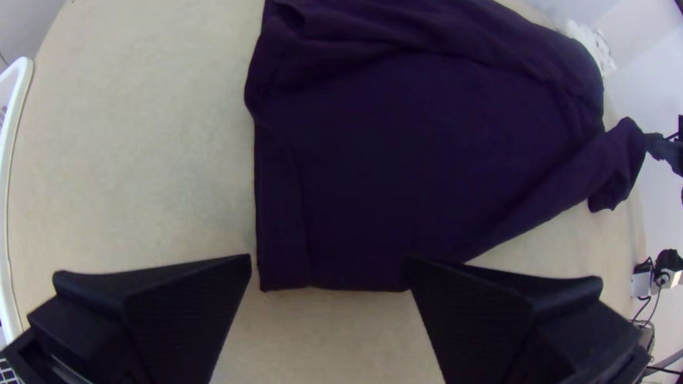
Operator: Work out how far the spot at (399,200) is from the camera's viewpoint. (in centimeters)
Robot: About 15.9 centimeters.
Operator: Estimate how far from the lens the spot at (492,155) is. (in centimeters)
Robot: I'd say 18.7 centimeters.
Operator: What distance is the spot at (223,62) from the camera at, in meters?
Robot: It's 0.154 meters away.
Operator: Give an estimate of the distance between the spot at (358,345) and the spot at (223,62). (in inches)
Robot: 7.9 inches or so.
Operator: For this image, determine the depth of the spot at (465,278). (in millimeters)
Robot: Estimated at 67 millimeters.
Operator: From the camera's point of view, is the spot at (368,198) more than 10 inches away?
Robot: no
